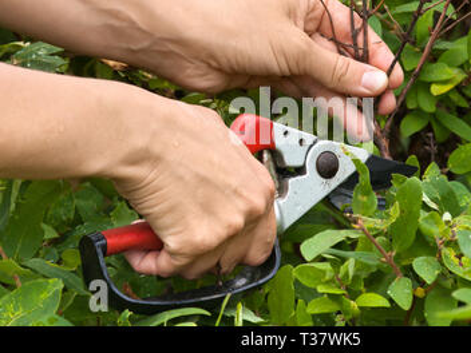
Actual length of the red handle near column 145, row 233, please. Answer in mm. 122
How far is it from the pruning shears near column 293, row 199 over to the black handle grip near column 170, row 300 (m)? 0.10
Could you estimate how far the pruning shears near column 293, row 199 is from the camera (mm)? 709
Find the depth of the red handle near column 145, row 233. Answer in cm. 67
